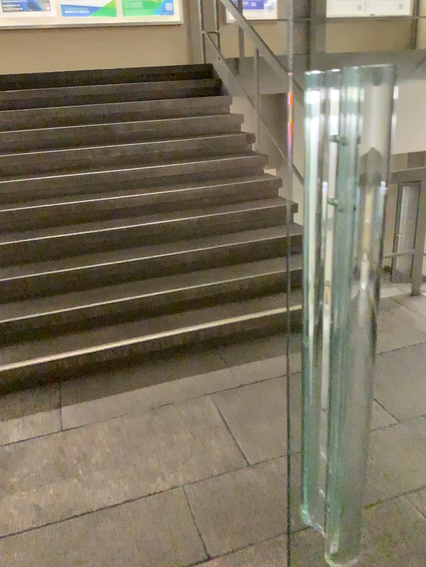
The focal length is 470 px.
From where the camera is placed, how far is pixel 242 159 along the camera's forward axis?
4277mm

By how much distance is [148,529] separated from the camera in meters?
1.76

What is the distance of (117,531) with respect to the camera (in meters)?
1.76

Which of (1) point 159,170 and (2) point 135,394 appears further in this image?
(1) point 159,170

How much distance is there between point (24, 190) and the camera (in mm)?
3646

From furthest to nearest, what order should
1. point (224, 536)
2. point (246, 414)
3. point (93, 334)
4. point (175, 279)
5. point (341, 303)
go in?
point (175, 279) → point (93, 334) → point (246, 414) → point (224, 536) → point (341, 303)

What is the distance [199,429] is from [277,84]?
3246mm

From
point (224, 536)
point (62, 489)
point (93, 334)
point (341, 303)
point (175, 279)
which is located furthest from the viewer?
point (175, 279)

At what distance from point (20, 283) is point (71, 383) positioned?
843mm

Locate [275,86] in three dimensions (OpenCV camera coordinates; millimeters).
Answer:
(573, -1739, 4285)

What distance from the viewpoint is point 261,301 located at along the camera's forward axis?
321cm

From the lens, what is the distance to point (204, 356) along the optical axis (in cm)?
288

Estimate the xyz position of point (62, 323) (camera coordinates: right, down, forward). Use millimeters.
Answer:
(-950, 292, 2984)

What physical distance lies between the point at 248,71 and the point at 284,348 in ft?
9.16

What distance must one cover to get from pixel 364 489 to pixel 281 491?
0.33 m

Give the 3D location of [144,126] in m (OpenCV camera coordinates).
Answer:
(-0.64, -1.42, 4.42)

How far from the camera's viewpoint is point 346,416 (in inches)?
41.6

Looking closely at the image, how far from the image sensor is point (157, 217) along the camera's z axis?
3.64 metres

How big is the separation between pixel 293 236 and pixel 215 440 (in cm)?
185

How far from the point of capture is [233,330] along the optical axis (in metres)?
3.04

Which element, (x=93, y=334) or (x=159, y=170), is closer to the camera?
(x=93, y=334)

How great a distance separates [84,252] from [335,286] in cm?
265

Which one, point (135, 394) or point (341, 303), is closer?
point (341, 303)
